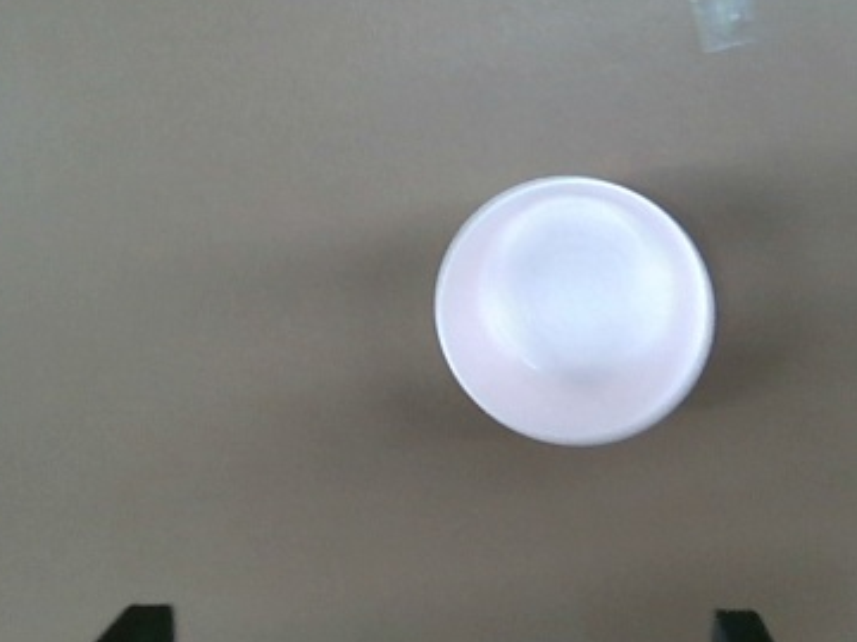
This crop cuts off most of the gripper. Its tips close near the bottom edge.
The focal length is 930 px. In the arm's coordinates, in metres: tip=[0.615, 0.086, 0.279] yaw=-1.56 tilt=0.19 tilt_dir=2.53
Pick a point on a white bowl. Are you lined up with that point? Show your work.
White bowl: pixel (574, 296)
Going straight down, the gripper lands at: (548, 269)
Offset right in the picture ≈ 0.012 m
Offset up in the picture ≈ -0.013 m
Picture right, in the arm's axes = (cos(yaw), sin(yaw)) = (cos(-1.56), sin(-1.56)) = (0.011, -1.000)
Picture up, in the arm's axes = (-sin(yaw), cos(yaw)) = (1.000, 0.011)
Move = offset right · picture right + offset up · picture up = 0.012 · (0.011, -1.000) + (-0.013) · (1.000, 0.011) = (-0.013, -0.012) m
New position = tip + move = (0.615, 0.086) + (-0.013, -0.012) = (0.602, 0.074) m
Distance to move = √((-0.013)² + (-0.012)²) = 0.018 m
Lined up (within 0.02 m)? 0.018 < 0.02, so yes
